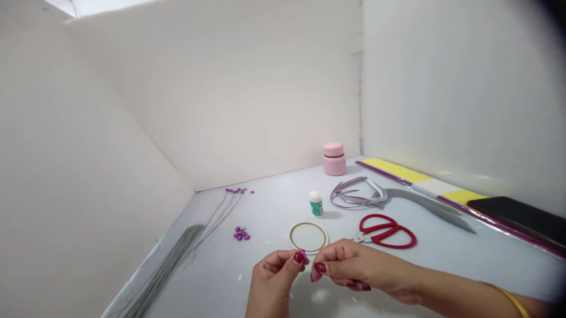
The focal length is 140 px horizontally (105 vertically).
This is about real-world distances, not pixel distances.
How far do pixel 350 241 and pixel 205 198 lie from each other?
0.53m

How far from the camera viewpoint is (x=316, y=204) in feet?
1.17

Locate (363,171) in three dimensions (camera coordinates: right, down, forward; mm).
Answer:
(305, 66, 578)

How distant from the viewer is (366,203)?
401 millimetres

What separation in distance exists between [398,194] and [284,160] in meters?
0.77

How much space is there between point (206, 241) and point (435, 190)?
0.65 m

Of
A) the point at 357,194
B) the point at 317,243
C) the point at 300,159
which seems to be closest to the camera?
the point at 317,243

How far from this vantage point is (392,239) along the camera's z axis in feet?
1.03

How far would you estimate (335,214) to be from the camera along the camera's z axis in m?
0.39

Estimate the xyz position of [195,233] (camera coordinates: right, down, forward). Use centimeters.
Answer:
(-25.8, 29.0, 37.9)

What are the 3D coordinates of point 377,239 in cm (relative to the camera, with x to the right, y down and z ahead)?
(19.4, 22.3, 31.5)

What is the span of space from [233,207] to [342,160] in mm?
461

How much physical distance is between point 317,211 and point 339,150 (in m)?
0.30

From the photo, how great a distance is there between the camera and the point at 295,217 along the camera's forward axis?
0.40 meters

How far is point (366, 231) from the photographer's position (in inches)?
13.43

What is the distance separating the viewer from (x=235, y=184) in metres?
0.61

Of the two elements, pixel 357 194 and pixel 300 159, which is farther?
pixel 300 159

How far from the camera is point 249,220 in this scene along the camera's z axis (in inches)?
16.08

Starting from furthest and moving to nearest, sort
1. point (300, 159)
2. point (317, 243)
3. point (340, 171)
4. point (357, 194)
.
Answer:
point (300, 159), point (340, 171), point (357, 194), point (317, 243)

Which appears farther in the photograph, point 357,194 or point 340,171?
point 340,171

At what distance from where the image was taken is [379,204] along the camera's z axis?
411 mm

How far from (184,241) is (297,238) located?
30.9cm

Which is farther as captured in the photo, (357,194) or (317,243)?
(357,194)
